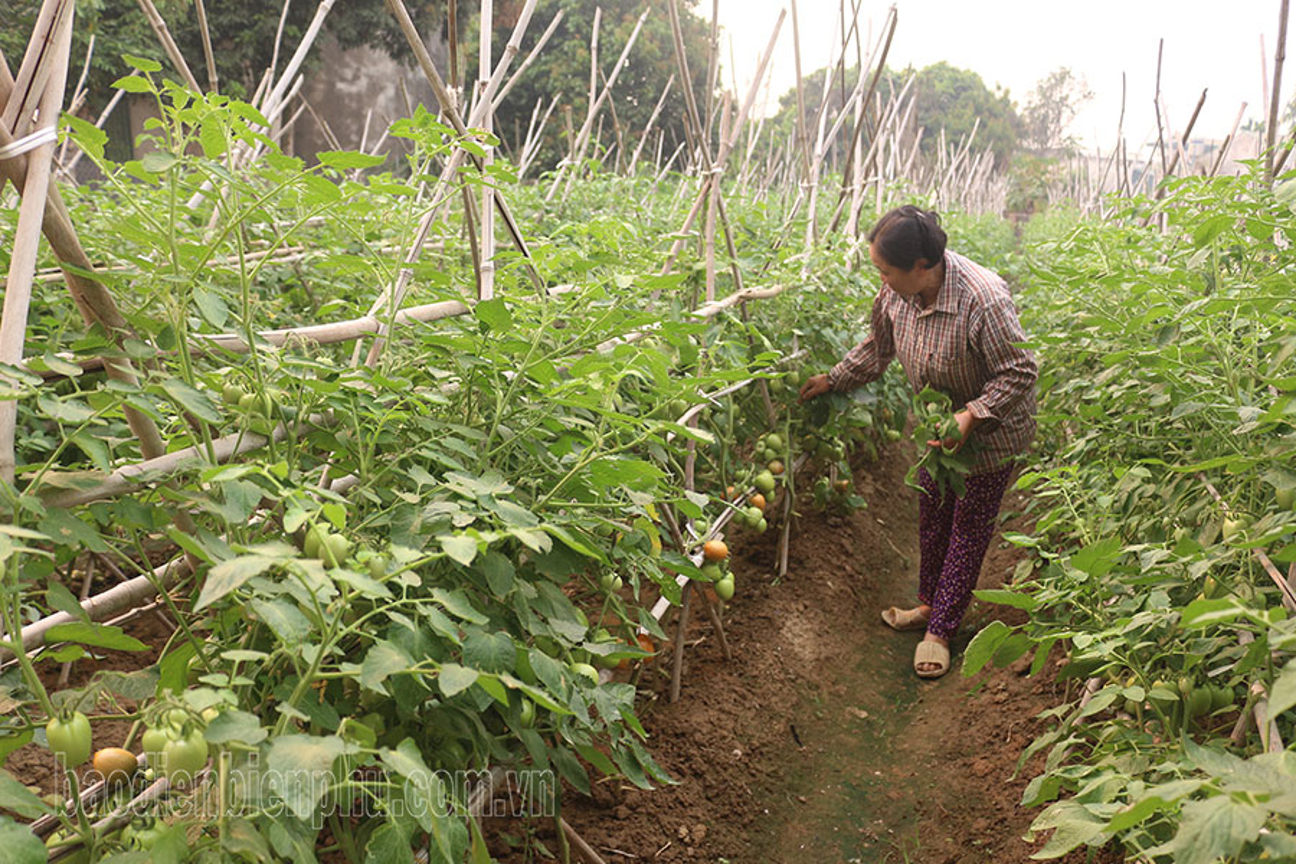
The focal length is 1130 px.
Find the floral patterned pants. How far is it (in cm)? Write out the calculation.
Pixel: (955, 545)
Endpoints: (933, 635), (974, 475)
Apparent span = sqrt((974 - 933)^2 + (635 - 475)^2) = 165 px
Actual span: about 54.3 cm
Distance = focal length * actual span / apparent span = 1130 * 54.3 / 165 = 371.9 cm
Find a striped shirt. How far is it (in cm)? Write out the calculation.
Pixel: (958, 356)
Endpoints: (880, 293), (1033, 416)
Apparent span = sqrt((1033 - 880)^2 + (416 - 293)^2) = 196 px
Actual span: about 61.7 cm
Distance = focal length * actual span / apparent span = 1130 * 61.7 / 196 = 355.7 cm
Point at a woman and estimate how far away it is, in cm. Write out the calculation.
Pixel: (974, 375)
Endpoints: (935, 215), (948, 668)
Apparent span = sqrt((948 - 935)^2 + (668 - 215)^2) = 453 px
Actual span: about 143.9 cm
Distance = focal length * actual span / apparent span = 1130 * 143.9 / 453 = 359.0 cm
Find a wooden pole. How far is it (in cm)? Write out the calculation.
Pixel: (680, 641)
Endpoints: (673, 702), (689, 581)
Apparent span = sqrt((689 - 673)^2 + (702 - 581)^2) = 122 px
Actual span: about 34.0 cm
Distance = focal length * actual span / apparent span = 1130 * 34.0 / 122 = 314.9 cm
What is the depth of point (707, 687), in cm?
326.4
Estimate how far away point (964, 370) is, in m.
3.573
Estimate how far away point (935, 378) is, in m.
3.640
